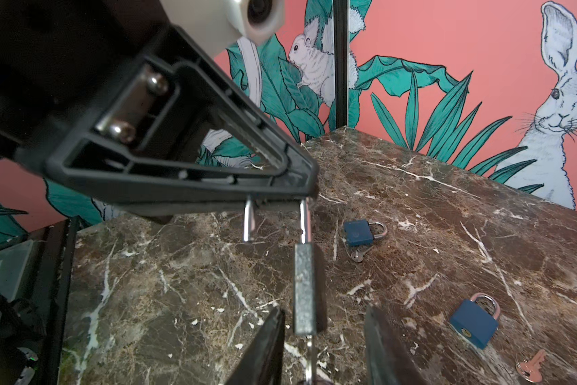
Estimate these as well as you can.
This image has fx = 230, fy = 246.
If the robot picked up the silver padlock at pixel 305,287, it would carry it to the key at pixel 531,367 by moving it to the right in the frame.
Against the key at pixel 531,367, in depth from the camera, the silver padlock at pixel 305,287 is closer.
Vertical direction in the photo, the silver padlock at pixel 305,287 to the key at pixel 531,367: down.
